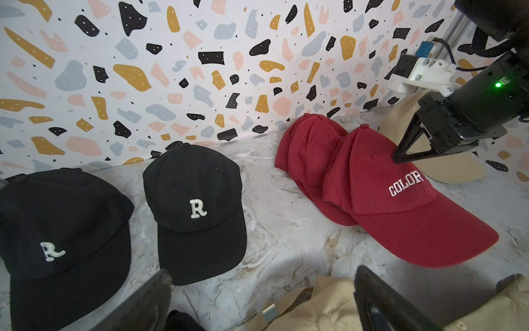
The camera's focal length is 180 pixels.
Left or right: where is the black cap at [191, 179] relative to the jaws?
=> Looks like left.
After a 51 centimeters push forward along its pointing axis, is the end effector still shy of the black cap at [191, 179]? (Y/N)
=> N
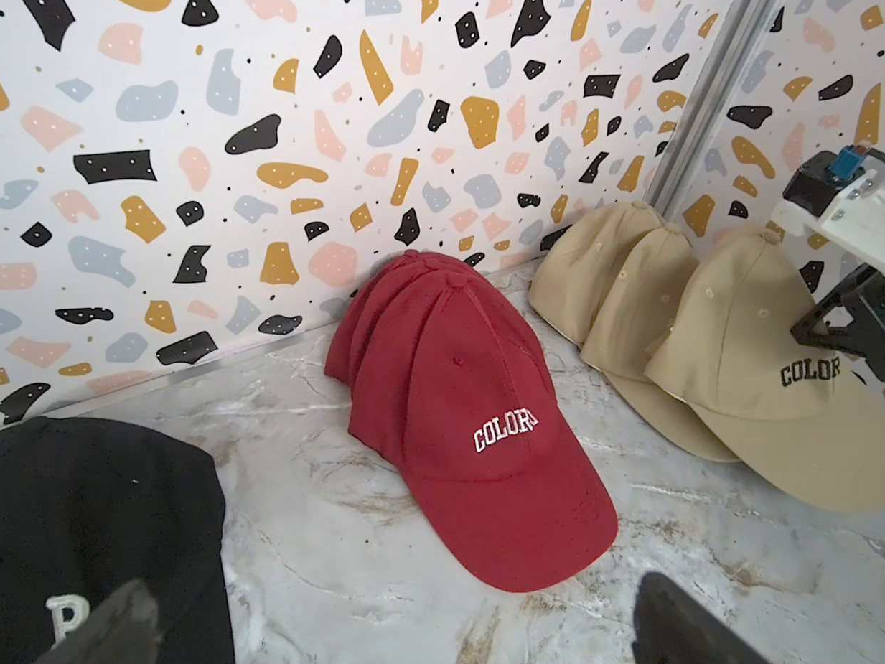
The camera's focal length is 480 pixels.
Left or right: where is the red cap at [453, 399] relative to the jaws?
=> Looks like right.
After a 8 centimeters push forward along its pointing axis, is the end effector still shy of the black cap at [71, 507]? (Y/N)
=> Y
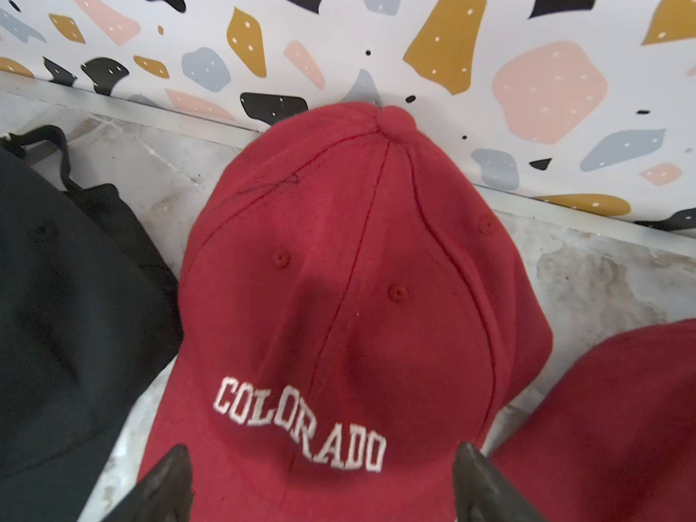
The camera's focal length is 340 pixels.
Left or right: where is the red cap at [368, 333] relative to the jaws?
=> Looks like right.
After a 8 centimeters push forward along its pointing axis, is the end effector still shy of the red cap at [368, 333]? (Y/N)
=> N
